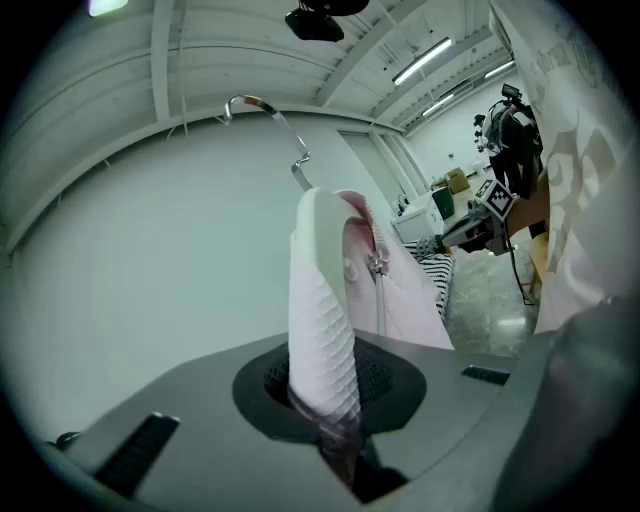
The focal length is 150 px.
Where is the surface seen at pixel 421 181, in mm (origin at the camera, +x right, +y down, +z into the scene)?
(2988, -2235, 3764)

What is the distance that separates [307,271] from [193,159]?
137.2 centimetres

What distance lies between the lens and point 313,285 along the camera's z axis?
8.9 cm

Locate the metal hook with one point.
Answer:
[265,106]

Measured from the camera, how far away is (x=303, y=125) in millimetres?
1480

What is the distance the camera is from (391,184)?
9.075ft

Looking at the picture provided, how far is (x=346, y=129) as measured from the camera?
7.076ft

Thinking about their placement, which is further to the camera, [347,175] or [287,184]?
[347,175]

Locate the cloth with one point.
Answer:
[405,289]

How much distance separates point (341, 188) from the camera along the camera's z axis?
153.4cm

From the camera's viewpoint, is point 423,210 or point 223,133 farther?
point 423,210

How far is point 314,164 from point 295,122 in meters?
0.681

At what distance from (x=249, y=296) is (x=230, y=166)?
0.968m

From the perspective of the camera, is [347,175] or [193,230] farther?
[347,175]

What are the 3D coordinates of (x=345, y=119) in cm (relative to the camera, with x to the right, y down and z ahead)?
(42.7, -243.3, 212.6)

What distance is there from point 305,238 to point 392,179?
3.579 meters

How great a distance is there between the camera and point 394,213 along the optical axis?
6.534 feet

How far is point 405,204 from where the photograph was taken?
2.135 metres

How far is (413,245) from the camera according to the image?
57.09 inches
